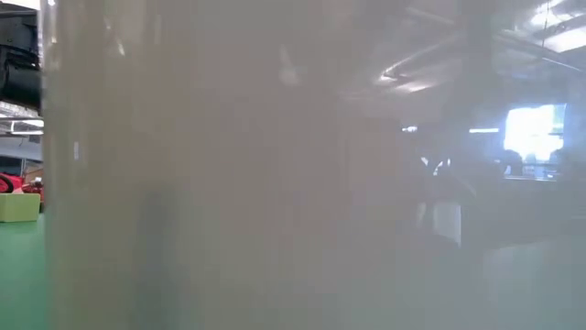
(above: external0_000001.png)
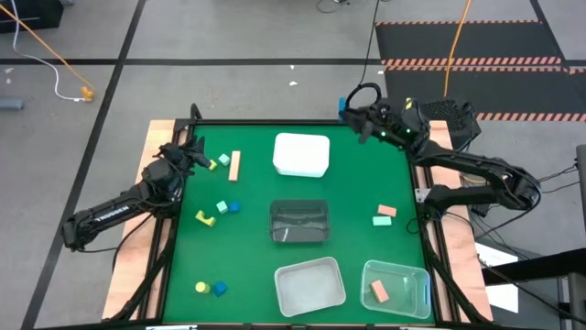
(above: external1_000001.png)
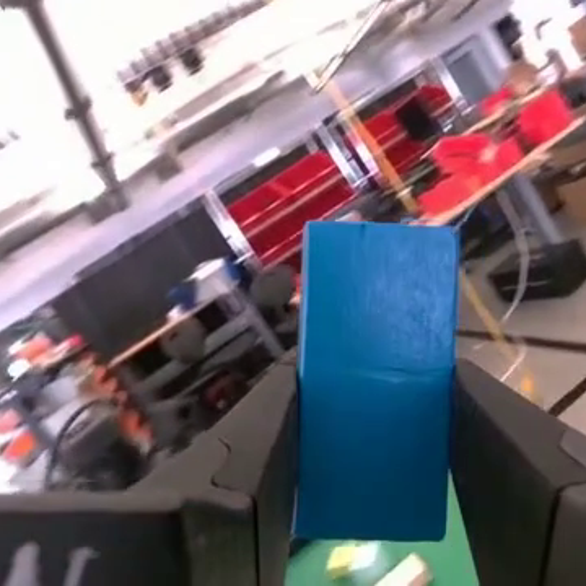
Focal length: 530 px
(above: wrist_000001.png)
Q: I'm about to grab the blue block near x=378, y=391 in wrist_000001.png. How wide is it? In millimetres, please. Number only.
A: 28
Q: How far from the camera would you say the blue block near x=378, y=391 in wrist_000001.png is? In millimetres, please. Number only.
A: 95
